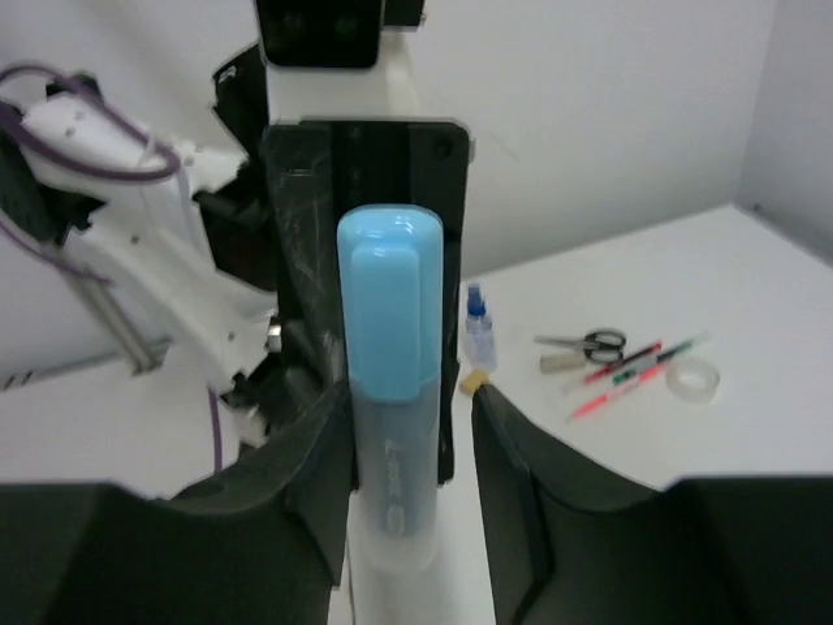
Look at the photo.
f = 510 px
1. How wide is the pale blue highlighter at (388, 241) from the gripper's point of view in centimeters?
Roughly 2.3cm
